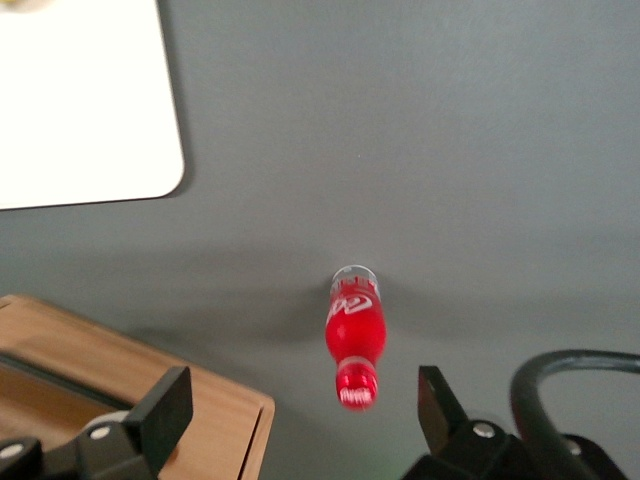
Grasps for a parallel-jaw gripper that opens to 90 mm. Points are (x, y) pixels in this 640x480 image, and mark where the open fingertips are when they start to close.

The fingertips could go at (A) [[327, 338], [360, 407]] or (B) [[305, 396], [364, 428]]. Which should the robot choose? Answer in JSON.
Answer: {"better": "A", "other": "misses"}

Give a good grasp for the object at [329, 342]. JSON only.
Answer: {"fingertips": [[319, 357], [394, 376]]}

